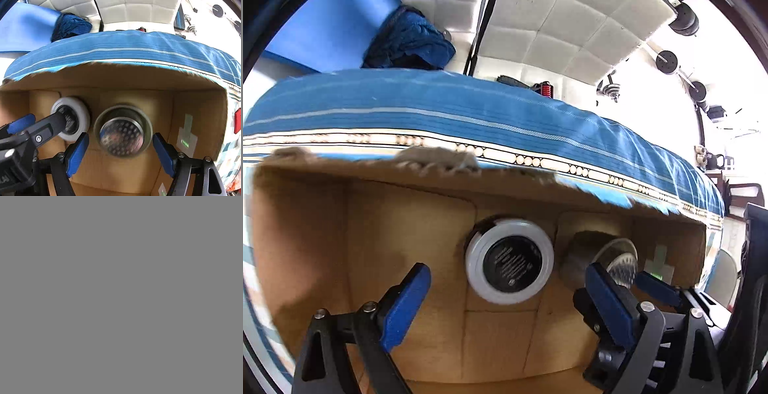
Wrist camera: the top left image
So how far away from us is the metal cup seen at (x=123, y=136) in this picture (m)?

0.097 m

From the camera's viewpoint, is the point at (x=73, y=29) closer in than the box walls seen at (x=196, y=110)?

no

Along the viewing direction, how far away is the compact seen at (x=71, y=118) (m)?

0.140 m

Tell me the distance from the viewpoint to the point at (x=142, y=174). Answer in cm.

15.8 cm

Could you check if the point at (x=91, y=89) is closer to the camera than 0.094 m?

no

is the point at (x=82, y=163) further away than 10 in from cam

no

